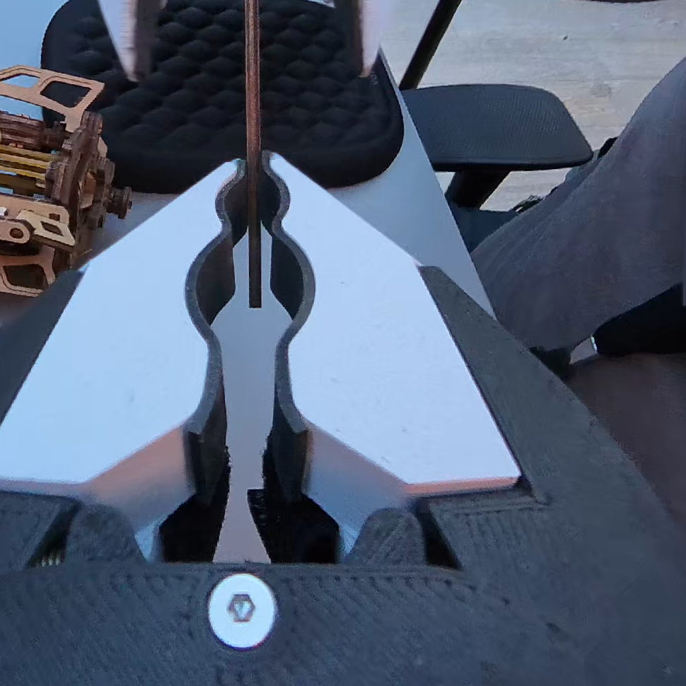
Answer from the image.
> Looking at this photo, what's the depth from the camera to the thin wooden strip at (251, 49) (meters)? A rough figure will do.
About 0.13 m.
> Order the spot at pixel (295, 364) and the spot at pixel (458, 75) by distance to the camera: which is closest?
The spot at pixel (295, 364), by the look of it.
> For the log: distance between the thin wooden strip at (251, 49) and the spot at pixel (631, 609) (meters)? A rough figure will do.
About 0.12 m apart.
